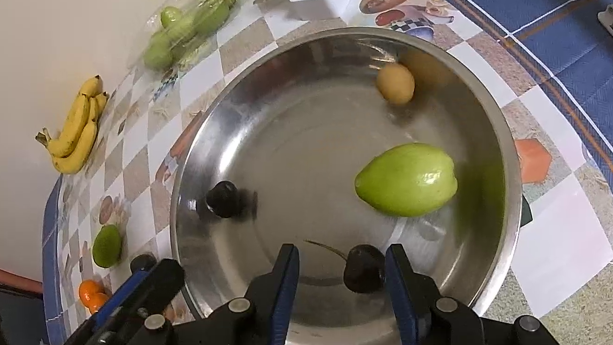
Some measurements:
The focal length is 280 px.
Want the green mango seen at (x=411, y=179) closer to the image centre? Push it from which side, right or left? Right
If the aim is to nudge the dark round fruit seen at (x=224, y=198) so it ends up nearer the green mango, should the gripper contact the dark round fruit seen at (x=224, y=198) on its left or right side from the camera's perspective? Left
